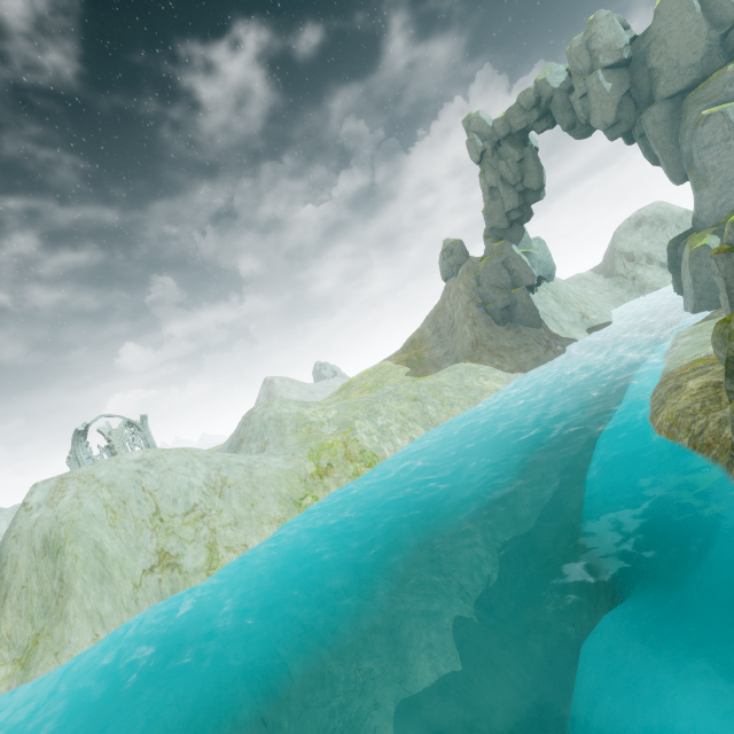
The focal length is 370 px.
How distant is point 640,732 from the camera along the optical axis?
7.51 meters

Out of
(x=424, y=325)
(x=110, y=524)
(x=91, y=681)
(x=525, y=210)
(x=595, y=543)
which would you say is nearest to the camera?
(x=595, y=543)

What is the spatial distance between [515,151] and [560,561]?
42.8m

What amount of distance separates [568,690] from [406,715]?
24.2 ft

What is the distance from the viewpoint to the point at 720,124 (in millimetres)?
28234

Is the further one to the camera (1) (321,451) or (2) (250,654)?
(1) (321,451)

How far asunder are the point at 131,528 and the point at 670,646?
24733mm

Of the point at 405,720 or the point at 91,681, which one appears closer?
the point at 405,720

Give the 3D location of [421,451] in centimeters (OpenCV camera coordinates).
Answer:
(435, 673, 2931)

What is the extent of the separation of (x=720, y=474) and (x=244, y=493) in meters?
23.7

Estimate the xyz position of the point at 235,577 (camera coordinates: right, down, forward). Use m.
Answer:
(-7.21, 11.55, 20.14)

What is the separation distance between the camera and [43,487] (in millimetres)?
22547

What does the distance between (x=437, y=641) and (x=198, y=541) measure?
1440 cm

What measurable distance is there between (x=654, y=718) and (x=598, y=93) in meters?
44.5

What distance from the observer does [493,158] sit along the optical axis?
44906 millimetres

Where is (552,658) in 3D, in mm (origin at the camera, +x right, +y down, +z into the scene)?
(8682, 13682, 17203)

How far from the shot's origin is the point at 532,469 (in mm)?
27000

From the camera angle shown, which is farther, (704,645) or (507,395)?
(507,395)

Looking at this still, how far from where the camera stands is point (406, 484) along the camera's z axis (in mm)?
26297

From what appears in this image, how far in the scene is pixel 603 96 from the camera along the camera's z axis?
33.7m

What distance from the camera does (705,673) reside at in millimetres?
7098

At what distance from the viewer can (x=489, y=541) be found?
22.6 meters

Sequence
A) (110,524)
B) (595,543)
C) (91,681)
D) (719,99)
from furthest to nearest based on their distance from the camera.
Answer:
(719,99), (110,524), (91,681), (595,543)
